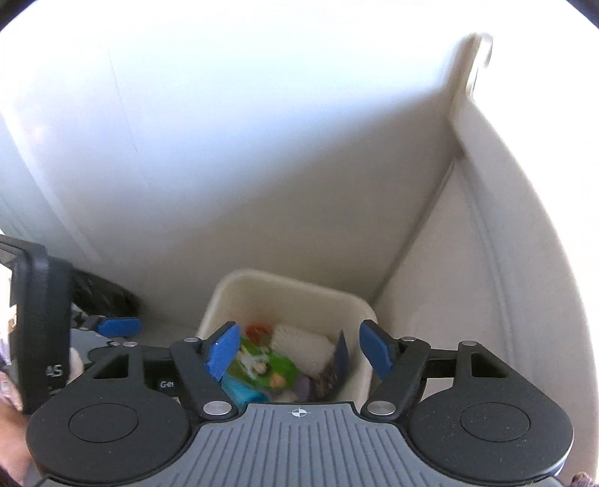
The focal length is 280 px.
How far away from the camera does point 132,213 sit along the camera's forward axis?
0.379m

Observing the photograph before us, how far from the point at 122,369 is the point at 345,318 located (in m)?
0.356

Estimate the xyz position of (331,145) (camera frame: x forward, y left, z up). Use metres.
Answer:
(0.252, -0.029, 0.113)

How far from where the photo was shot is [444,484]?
0.033m

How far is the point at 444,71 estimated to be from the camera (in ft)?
0.548

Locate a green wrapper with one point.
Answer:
(271, 369)

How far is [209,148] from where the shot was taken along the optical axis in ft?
0.898

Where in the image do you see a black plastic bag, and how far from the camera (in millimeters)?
[107, 300], 601 millimeters

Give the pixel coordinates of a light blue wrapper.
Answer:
(242, 392)

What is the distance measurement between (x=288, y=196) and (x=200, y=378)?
0.268 metres

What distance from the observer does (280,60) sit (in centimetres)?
18.9

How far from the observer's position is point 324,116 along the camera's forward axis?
9.00 inches

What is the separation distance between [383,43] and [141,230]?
430 millimetres

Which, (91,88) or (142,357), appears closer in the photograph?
(142,357)

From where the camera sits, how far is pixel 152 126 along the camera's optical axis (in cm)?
25.3

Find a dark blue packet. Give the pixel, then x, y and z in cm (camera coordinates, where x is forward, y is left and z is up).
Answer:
(339, 362), at (40.8, -5.8, -15.3)

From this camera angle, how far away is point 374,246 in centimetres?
35.7

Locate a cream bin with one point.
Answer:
(359, 305)

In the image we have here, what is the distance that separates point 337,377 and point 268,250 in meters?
0.217

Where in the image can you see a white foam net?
[300, 347]

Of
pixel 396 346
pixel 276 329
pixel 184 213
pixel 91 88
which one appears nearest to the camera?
pixel 396 346

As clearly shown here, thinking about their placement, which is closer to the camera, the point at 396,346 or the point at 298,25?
the point at 396,346

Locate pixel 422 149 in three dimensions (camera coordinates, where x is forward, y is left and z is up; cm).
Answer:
(23.5, -11.6, 10.8)
